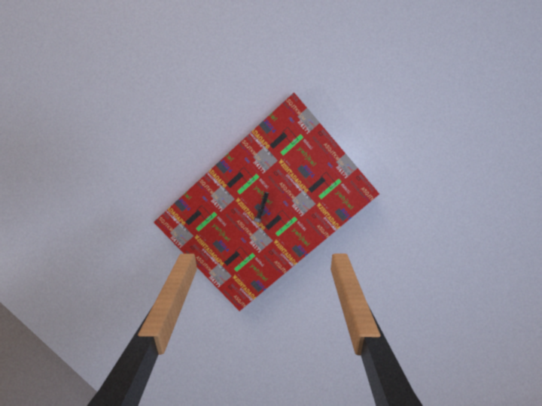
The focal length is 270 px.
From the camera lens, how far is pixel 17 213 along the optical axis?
1.094 feet

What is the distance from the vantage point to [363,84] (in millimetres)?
307

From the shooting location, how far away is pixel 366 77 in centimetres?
30.6

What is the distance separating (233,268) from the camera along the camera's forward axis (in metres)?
0.32

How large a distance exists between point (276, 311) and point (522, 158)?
34.5 cm

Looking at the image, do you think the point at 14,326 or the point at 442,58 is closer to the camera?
the point at 442,58

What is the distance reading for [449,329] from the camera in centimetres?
34.7

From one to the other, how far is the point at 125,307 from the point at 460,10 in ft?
1.72

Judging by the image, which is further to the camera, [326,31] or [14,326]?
[14,326]

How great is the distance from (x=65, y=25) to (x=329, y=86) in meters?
0.30

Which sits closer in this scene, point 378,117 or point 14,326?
point 378,117

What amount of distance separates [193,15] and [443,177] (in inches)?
13.35

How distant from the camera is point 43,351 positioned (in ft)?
1.66

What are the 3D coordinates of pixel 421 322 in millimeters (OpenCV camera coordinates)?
(192, 152, 346)

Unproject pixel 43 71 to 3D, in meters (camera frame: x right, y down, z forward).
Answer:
(-0.259, -0.150, 0.309)

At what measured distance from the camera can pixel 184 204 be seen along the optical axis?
0.31 metres

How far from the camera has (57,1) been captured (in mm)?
299
